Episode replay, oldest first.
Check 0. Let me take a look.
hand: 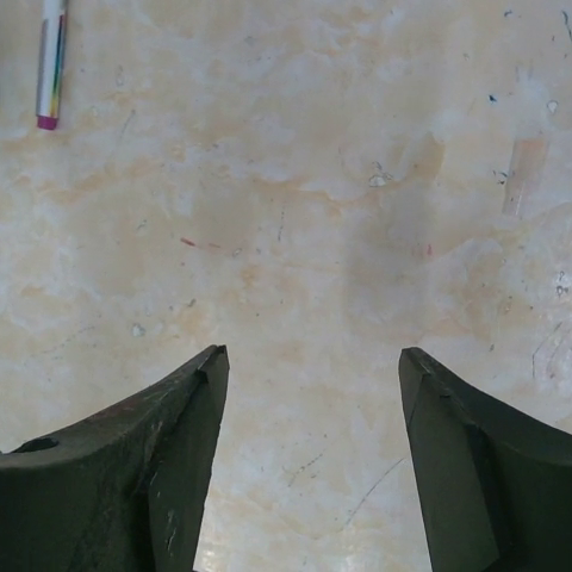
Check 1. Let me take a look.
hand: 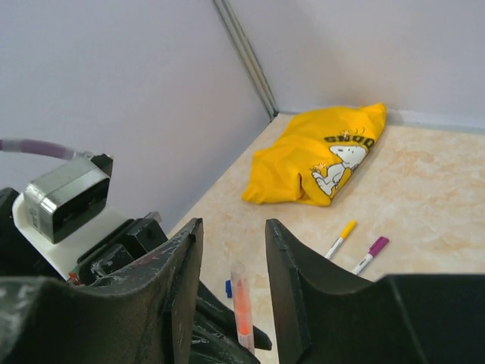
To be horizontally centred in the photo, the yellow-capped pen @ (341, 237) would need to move left.
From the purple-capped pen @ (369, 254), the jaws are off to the left as seen in the photo.
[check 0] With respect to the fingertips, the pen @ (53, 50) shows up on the left side of the frame.
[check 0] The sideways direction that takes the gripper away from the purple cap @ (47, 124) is right.
